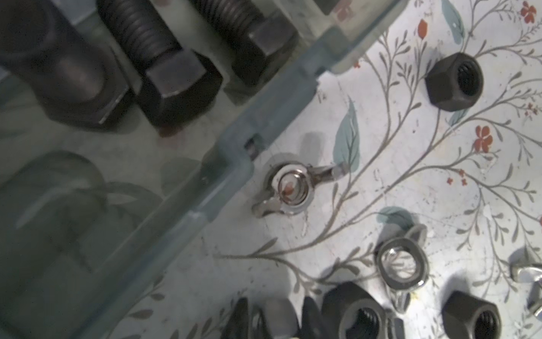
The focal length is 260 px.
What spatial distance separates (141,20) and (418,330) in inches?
6.65

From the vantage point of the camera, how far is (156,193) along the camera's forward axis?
3.58 inches

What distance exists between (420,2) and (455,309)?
147mm

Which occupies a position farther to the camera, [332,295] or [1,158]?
[332,295]

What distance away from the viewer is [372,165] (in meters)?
0.120

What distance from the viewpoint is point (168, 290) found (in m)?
0.092

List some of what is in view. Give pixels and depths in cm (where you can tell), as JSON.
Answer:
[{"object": "floral tabletop", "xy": [501, 127], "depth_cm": 14.8}, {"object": "translucent grey-green plastic case", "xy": [237, 144]}]

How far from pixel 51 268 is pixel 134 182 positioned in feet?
0.112

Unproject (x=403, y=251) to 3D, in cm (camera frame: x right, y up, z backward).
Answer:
(6.0, -3.4, -11.4)

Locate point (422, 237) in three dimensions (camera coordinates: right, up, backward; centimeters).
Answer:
(7.0, -2.9, -11.8)

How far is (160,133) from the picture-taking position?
92 mm

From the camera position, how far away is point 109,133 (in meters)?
0.087

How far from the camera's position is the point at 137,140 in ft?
0.293

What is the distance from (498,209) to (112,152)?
195mm

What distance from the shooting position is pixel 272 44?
0.080m

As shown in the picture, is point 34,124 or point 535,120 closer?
point 34,124

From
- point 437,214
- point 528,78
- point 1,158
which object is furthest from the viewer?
point 528,78

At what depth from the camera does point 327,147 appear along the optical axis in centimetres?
11.3
